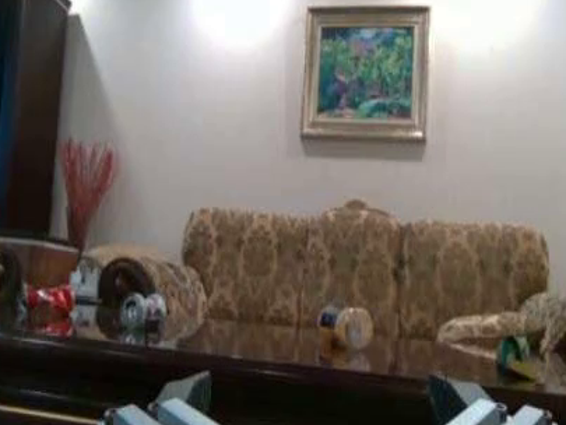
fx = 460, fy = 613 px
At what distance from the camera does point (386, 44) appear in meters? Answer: 2.8 m
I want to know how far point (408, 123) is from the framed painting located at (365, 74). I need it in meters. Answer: 0.4 m
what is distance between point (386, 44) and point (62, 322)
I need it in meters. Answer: 2.4 m
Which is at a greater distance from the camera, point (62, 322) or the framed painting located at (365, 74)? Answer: the framed painting located at (365, 74)
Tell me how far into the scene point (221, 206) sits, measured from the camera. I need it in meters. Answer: 2.9 m
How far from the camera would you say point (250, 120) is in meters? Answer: 3.0 m
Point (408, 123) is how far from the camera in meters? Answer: 2.7 m
